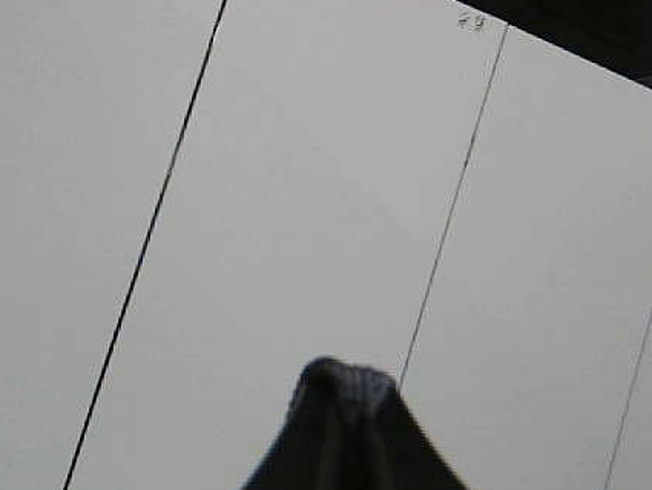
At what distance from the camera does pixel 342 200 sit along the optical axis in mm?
1042

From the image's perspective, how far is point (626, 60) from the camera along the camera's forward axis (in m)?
2.613

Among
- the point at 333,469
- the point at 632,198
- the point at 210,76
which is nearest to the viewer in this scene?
the point at 333,469

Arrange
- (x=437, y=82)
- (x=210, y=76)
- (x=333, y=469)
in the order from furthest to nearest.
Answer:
(x=437, y=82) → (x=210, y=76) → (x=333, y=469)

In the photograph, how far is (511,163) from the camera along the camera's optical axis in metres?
1.107

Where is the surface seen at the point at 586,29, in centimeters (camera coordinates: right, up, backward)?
(89.2, 73.5, -257.2)

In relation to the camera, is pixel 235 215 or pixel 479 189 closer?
pixel 235 215

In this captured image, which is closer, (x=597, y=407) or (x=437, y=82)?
(x=437, y=82)

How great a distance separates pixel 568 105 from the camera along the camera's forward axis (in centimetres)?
112.4

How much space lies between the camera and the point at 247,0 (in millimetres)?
965

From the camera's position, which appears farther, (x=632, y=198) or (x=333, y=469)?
(x=632, y=198)

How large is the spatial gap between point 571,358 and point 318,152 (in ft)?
1.702

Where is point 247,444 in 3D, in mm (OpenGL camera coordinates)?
(-107, -273, -1047)

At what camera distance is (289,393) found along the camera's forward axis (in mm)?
1058

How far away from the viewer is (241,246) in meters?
1.012

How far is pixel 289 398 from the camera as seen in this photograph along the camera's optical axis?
3.480 ft

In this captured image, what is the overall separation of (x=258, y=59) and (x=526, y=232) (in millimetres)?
472

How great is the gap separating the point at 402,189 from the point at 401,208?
0.026 meters

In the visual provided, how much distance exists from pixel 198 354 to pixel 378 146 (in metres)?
0.371

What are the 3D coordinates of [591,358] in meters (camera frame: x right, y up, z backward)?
(0.417, -0.178, -1.187)

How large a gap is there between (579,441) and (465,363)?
24.6 centimetres

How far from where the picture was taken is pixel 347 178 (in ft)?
3.410

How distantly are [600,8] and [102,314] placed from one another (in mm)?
2174
